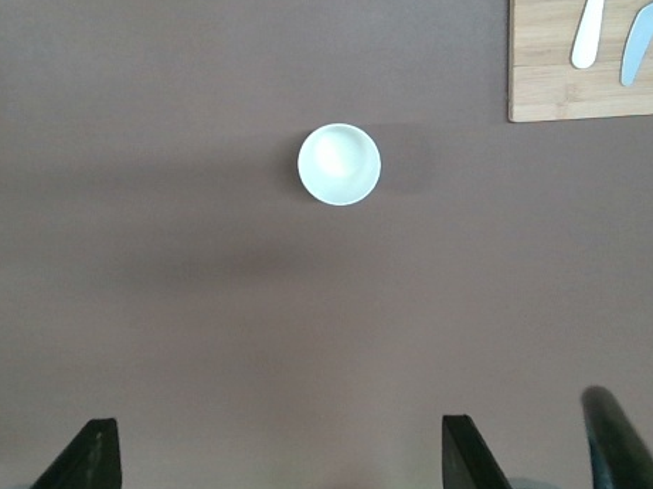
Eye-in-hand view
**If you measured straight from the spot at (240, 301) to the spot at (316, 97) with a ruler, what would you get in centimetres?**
About 24.7 cm.

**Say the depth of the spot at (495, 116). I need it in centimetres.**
About 56.6 cm.

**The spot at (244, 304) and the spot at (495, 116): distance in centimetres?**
About 34.4 cm.

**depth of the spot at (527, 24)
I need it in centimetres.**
About 52.6 cm.

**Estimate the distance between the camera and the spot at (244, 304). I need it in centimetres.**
About 63.8 cm.

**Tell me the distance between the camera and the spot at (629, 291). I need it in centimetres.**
About 61.6 cm.

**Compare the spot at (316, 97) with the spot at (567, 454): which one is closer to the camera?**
The spot at (316, 97).

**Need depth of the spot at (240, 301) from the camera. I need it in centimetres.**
About 63.7 cm.

